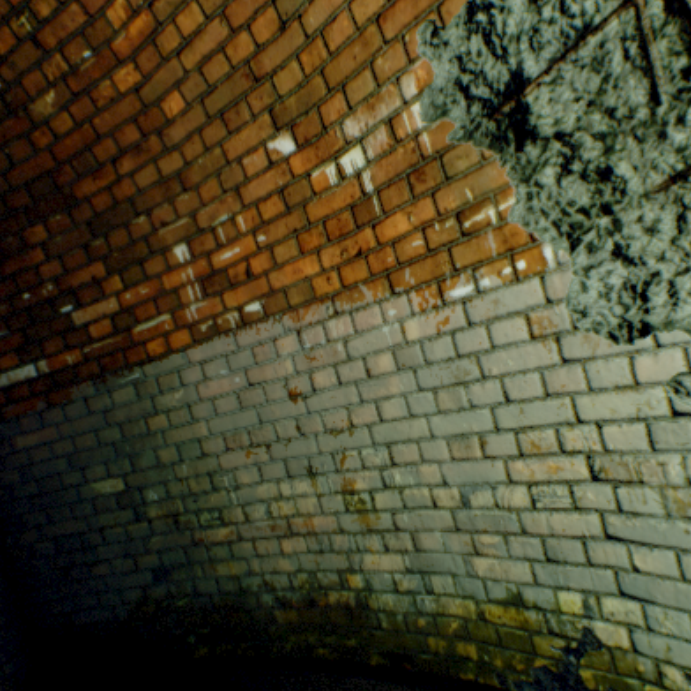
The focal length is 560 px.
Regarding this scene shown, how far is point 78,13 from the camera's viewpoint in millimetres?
2462

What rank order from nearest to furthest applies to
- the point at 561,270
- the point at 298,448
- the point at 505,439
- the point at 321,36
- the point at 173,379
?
the point at 561,270 < the point at 505,439 < the point at 321,36 < the point at 298,448 < the point at 173,379

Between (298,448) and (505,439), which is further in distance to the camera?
(298,448)

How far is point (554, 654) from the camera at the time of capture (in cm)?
189

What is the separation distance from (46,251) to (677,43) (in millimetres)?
2842

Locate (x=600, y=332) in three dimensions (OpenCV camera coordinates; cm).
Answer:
(70, -3, 160)

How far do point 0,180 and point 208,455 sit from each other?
176cm

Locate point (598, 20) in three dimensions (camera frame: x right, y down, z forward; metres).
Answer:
(0.59, -0.75, 1.45)

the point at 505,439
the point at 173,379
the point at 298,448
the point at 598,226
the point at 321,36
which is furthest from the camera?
the point at 173,379

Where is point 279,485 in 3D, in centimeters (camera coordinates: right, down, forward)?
(-32, 68, 264)

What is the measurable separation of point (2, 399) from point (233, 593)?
1768 millimetres

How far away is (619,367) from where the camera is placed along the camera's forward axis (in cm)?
157

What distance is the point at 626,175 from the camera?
1.47 m

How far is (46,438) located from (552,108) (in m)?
2.99

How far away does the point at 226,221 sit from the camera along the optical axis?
2.55m

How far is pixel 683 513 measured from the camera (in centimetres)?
149

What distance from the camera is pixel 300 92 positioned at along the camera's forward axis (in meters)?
2.20

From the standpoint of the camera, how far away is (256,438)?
8.74ft

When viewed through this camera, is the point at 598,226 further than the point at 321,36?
No

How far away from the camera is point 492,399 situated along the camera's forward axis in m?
1.91

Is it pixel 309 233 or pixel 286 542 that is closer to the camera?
pixel 309 233

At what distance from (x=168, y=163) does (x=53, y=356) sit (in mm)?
1290

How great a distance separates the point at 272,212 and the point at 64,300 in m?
1.39
